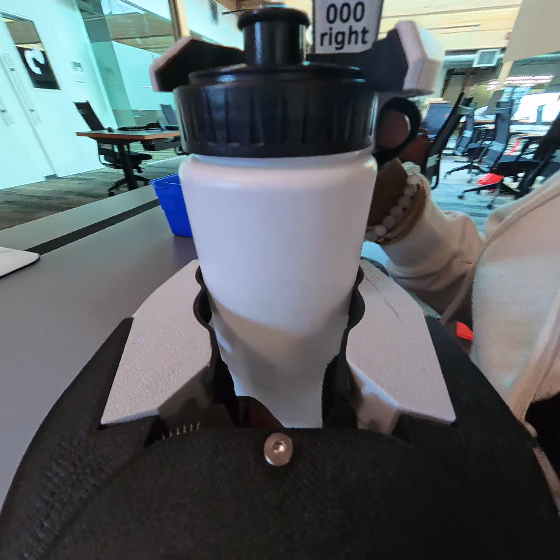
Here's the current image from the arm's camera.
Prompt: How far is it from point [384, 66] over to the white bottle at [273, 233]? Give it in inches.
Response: 2.6

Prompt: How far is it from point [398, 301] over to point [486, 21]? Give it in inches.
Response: 300.0

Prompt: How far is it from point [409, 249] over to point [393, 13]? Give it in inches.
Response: 280.9

